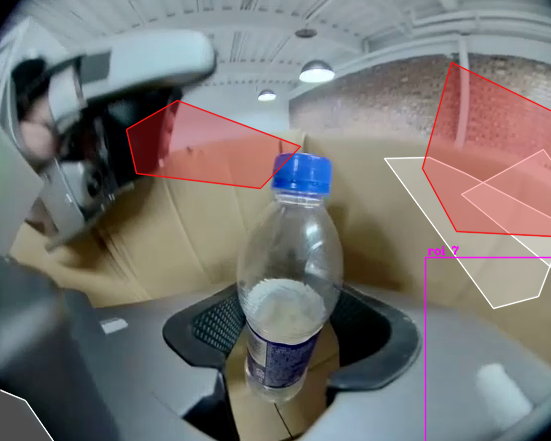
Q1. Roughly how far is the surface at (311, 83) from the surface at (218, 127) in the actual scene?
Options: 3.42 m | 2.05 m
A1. 3.42 m

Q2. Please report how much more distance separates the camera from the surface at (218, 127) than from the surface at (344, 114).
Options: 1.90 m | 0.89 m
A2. 1.90 m

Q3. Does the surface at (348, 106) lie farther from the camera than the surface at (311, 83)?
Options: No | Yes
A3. No

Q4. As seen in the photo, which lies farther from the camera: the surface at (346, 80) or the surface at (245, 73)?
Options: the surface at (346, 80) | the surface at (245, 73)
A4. the surface at (245, 73)

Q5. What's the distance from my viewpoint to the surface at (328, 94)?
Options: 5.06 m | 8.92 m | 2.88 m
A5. 2.88 m

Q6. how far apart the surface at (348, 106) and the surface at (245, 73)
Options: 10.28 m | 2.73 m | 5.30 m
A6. 2.73 m

